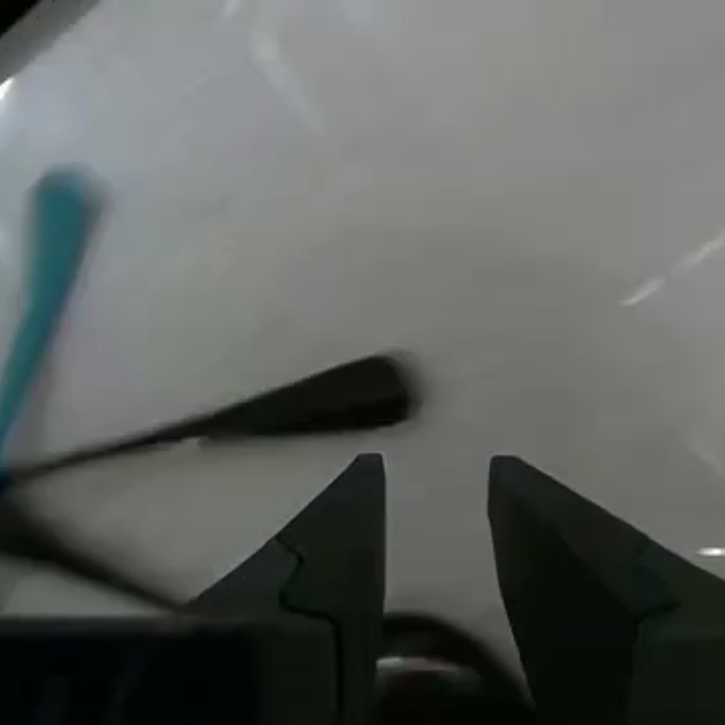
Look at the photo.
If you removed whichever of the teal-handled spoon at [23, 331] or the black spoon at [274, 409] is further right in the image, which would remain? Format: JSON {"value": "the teal-handled spoon"}
Would a person facing the camera see the black spoon at [274, 409] to the right of the teal-handled spoon at [23, 331]? Format: JSON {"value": "no"}
